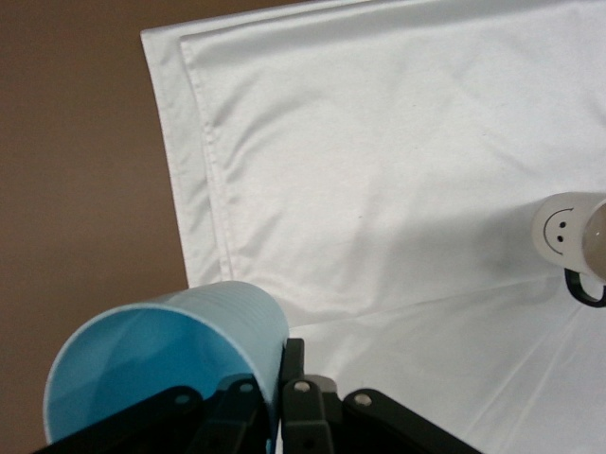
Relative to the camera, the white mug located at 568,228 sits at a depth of 37 centimeters.
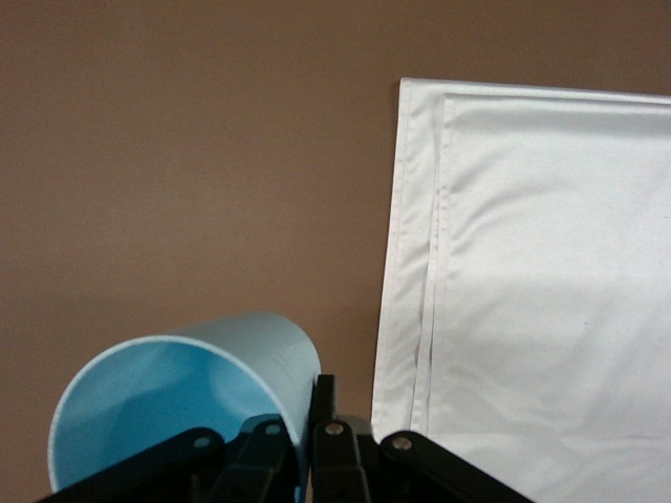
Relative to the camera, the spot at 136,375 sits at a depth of 15 centimeters.
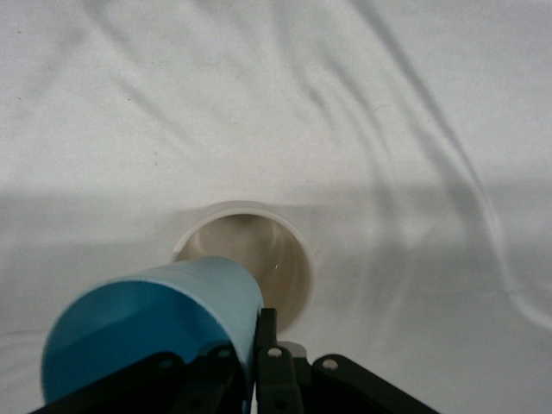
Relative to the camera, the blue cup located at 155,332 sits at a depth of 18 centimeters.
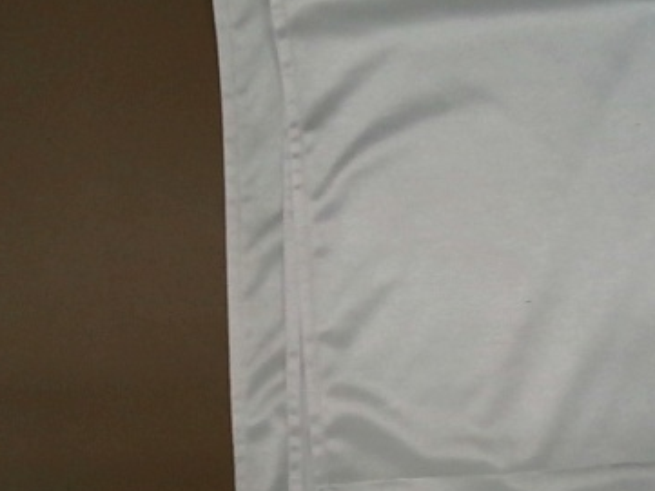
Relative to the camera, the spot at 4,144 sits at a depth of 57 centimeters.
